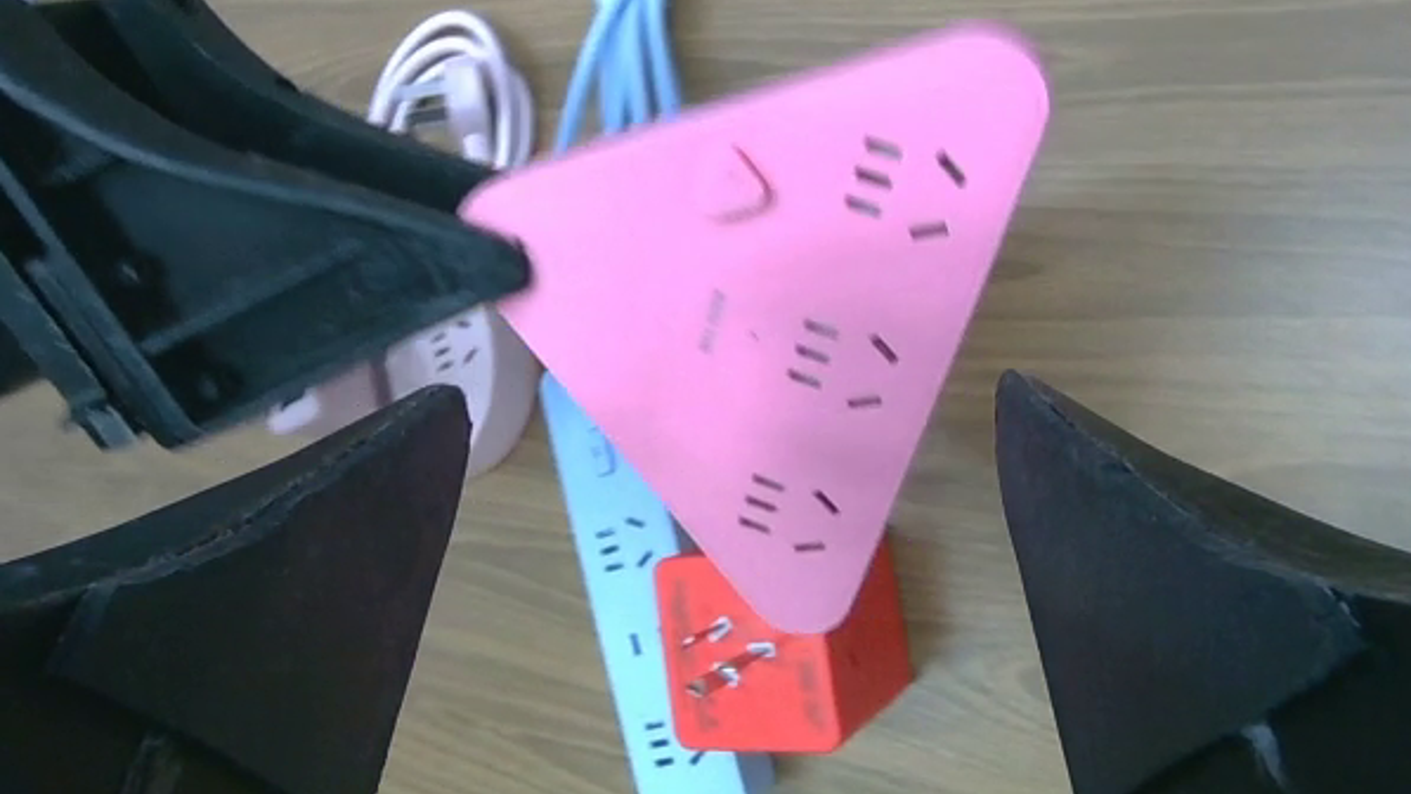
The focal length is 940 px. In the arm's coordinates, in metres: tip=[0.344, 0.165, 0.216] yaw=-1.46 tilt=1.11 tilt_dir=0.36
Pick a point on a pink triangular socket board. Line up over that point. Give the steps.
Pink triangular socket board: pixel (764, 263)
Where the gripper would land: (870, 413)
Error right in the image ~ -0.016 m
Error up in the image ~ 0.031 m
Image right, in the arm's axes = (cos(yaw), sin(yaw)) = (cos(-1.46), sin(-1.46)) = (0.111, -0.994)
Image up, in the arm's axes = (-sin(yaw), cos(yaw)) = (0.994, 0.111)
Move = error right * image right + error up * image up = -0.016 * (0.111, -0.994) + 0.031 * (0.994, 0.111) = (0.029, 0.019) m
Target = tip + move = (0.344, 0.165) + (0.029, 0.019) = (0.373, 0.184) m
Distance to move = sqrt(0.029**2 + 0.019**2) = 0.035 m
Lined up already (within 0.02 m)? 0.035 >= 0.02, so no
